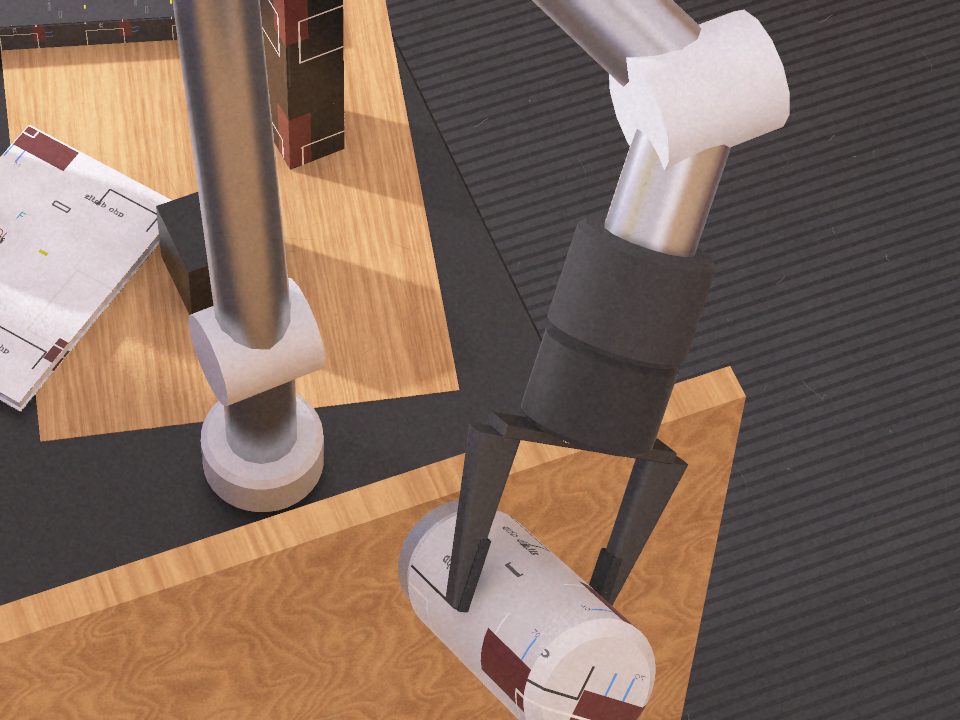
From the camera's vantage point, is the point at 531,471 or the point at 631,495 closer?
the point at 631,495

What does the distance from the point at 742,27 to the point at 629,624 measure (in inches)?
10.51

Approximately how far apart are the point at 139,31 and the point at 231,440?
0.347 metres

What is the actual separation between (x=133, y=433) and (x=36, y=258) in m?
0.138

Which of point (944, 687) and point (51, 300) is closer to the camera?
point (51, 300)

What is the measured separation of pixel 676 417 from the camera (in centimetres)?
155.5

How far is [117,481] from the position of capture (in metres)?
1.816

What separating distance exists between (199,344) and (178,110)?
30.4 cm

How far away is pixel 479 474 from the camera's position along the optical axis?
52.81 inches

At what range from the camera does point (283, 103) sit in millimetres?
1895

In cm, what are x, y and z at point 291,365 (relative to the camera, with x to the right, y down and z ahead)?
(-10.6, 0.3, 169.7)

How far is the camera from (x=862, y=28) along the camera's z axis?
2.869 metres

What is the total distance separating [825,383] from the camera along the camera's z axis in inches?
104.33

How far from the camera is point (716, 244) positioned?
2.727m

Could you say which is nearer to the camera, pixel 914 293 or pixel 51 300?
pixel 51 300

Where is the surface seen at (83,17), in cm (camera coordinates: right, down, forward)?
(-26.1, -22.5, 197.8)

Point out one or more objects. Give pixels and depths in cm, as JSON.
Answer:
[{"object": "jar", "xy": [529, 625], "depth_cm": 132.9}]

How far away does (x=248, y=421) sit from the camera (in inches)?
68.75
